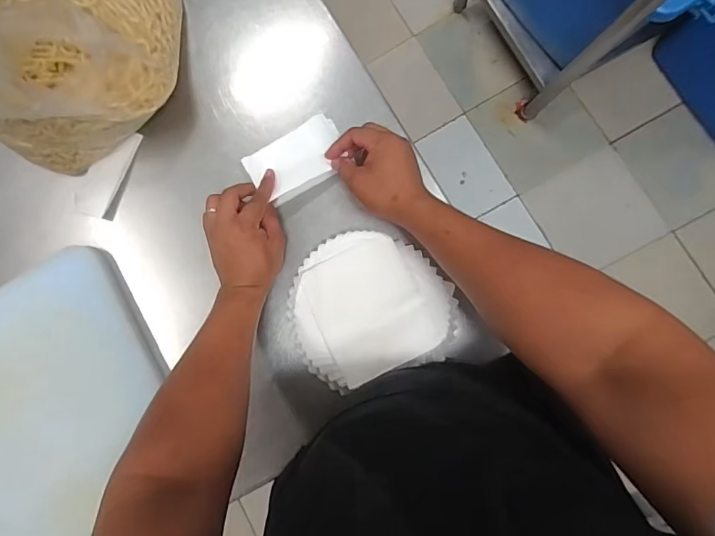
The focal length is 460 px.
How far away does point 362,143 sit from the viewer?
0.556 metres

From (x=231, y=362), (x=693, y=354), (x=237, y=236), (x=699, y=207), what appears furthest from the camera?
(x=699, y=207)

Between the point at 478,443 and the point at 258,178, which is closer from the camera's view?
the point at 478,443

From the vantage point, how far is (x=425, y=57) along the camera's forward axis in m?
1.421

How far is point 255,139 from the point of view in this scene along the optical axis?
629 mm

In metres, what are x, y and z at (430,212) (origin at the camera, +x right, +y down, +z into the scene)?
(0.075, -0.061, 0.502)

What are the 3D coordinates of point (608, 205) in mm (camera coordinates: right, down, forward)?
(718, -187, 1431)

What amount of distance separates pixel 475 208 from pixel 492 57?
47.3cm

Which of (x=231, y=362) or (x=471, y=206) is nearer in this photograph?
(x=231, y=362)

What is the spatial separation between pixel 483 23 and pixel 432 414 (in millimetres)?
1419

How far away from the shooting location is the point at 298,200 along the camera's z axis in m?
0.622

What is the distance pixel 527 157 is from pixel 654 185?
0.384m

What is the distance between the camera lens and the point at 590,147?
143.3 cm

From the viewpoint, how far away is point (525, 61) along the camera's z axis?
1.333 m

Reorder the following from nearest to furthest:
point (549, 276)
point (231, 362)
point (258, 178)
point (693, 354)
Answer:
point (693, 354), point (549, 276), point (231, 362), point (258, 178)

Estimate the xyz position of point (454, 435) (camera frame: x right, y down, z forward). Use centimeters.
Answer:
(6.6, 11.7, 34.8)

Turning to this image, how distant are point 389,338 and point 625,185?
1188mm

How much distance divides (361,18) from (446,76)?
1.049 ft

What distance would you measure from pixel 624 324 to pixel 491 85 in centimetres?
125.6

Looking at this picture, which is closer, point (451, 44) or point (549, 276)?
point (549, 276)

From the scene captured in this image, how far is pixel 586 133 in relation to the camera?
1435mm

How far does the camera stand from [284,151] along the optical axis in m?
0.596

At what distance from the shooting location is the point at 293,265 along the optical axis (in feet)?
2.041
